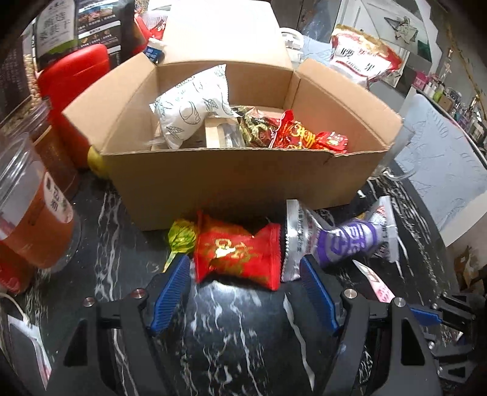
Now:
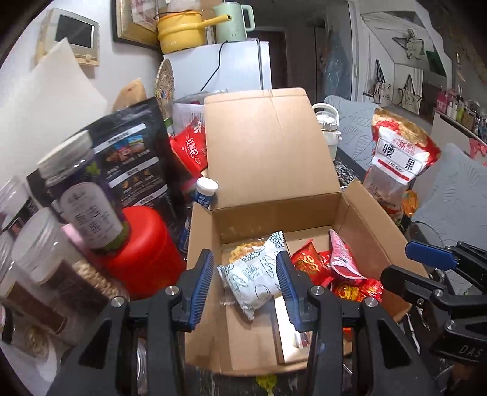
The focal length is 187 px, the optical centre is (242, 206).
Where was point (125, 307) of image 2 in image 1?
on the gripper
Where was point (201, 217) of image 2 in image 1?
[143, 63]
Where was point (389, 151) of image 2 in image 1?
[348, 53]
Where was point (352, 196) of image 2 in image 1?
[305, 70]
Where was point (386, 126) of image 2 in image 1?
[346, 37]
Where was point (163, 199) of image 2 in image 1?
[113, 57]
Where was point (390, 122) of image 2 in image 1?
[351, 35]
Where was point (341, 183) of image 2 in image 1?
hidden
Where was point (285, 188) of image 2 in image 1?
[234, 54]
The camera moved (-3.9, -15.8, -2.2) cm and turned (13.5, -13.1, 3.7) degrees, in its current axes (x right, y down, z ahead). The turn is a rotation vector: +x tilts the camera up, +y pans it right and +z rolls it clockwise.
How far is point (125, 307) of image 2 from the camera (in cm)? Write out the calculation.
In image 1: it moves with the camera, so can't triangulate
Depth by eye: about 6.0 cm
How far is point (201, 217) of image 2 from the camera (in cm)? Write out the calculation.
In image 1: (143, 63)
Lens distortion: too large to triangulate
Depth by eye: about 26.0 cm
